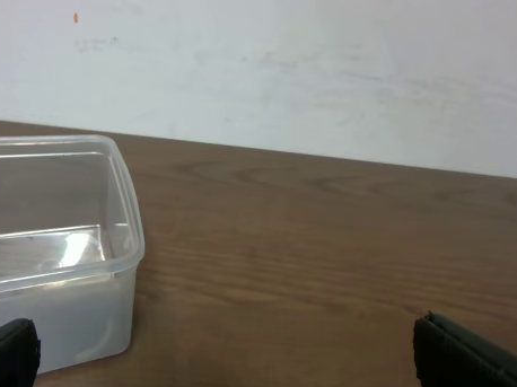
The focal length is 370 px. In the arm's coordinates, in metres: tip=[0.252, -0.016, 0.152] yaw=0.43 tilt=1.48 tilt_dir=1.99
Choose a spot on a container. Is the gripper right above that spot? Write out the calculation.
Container: at (8, 232)
Going straight down, the gripper lands: below the picture
Gap right in the picture ≈ -0.201 m
Gap up in the picture ≈ 0.223 m
Picture right, in the arm's axes = (cos(yaw), sin(yaw)) = (cos(0.43), sin(0.43)) = (0.909, 0.417)
Picture up, in the arm's axes = (-sin(yaw), cos(yaw)) = (-0.417, 0.909)
Move = gap right * picture right + gap up * picture up = -0.201 * (0.909, 0.417) + 0.223 * (-0.417, 0.909) = (-0.276, 0.119) m
Target = tip + move = (0.252, -0.016) + (-0.276, 0.119) = (-0.024, 0.103) m
Length of the move = sqrt((-0.276)^2 + 0.119^2) = 0.301 m
Lined up (within 0.02 m)? 0.301 >= 0.02, so no
